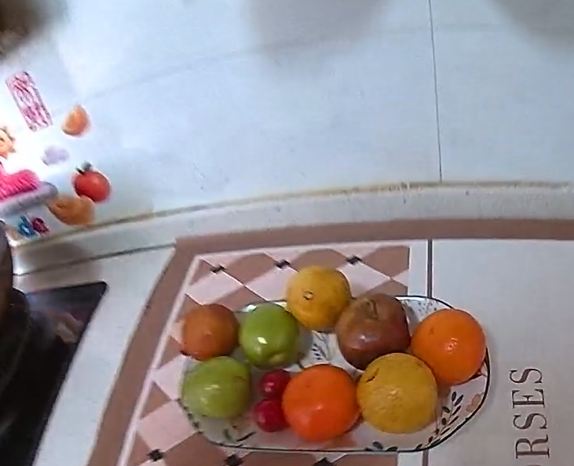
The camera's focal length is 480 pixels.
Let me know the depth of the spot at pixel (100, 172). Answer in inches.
24.0 inches
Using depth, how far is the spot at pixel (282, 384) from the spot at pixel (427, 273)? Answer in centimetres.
19.8 centimetres
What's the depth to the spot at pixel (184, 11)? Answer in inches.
17.8 inches
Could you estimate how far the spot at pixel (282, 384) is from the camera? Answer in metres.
0.395 metres
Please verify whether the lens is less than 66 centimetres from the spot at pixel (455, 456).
Yes
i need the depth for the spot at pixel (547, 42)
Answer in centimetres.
39.2 centimetres
